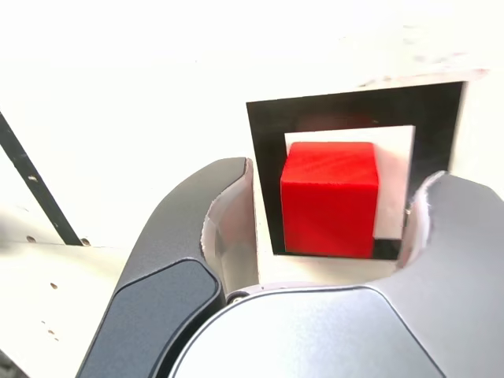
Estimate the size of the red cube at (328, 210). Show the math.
Physical span ≈ 5.5 cm
Edges: (328, 255), (330, 142)
Apparent span = √((330 − 328)² + (255 − 142)²) = 113 px
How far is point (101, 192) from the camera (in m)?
0.221
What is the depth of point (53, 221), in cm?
25.6
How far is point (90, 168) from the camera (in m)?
0.211
